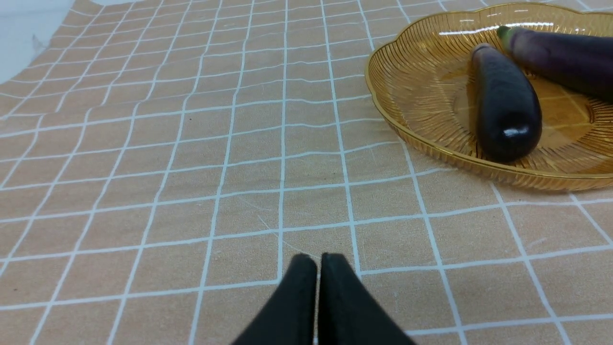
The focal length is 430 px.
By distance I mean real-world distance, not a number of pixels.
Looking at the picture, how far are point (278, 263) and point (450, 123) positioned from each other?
7.23 inches

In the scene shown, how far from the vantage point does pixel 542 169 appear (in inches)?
11.75

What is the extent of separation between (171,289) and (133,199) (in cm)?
9.7

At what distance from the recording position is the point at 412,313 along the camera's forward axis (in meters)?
0.234

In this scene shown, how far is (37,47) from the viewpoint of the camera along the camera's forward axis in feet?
1.886

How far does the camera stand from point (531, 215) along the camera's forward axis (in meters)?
0.271

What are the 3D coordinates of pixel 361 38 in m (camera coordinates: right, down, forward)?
(0.059, -0.155, 0.481)

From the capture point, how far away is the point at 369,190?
0.305 m

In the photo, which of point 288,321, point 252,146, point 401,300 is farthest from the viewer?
point 252,146

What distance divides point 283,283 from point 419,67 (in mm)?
344

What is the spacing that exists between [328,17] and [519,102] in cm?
30.8

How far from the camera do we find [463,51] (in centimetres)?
40.3

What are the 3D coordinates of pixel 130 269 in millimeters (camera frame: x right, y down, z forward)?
(-114, 58, 278)

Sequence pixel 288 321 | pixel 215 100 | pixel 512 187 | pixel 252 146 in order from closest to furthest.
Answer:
pixel 288 321, pixel 512 187, pixel 252 146, pixel 215 100

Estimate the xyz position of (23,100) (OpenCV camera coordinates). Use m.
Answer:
(-0.309, -0.084, 0.470)

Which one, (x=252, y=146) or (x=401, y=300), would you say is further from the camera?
(x=252, y=146)

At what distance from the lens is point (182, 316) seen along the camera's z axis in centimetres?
24.8

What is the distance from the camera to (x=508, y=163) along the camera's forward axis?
0.301 metres

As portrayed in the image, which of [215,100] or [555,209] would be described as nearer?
[555,209]

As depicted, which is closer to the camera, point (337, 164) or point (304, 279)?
point (304, 279)

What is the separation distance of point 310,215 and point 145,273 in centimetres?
11.1

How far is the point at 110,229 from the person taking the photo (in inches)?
12.10

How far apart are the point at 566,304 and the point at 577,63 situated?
0.666 ft
